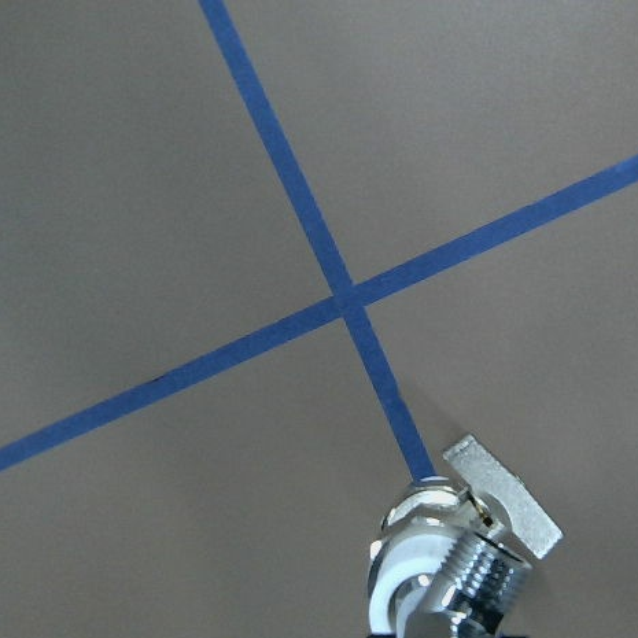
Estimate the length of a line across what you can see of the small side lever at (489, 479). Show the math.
Real span ≈ 4.8 cm
Edges: (455, 444), (553, 545)
Apparent span = √((553 - 455)² + (545 - 444)²) = 141 px
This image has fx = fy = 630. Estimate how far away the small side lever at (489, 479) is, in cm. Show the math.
Depth = focal length · real span / apparent span = 630 · 4.8 / 141 = 21.4 cm
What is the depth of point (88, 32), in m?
0.290
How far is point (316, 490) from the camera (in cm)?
27.8
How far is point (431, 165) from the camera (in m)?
0.271
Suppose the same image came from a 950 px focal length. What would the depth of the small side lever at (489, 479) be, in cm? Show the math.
Depth = focal length · real span / apparent span = 950 · 4.8 / 141 = 32.3 cm
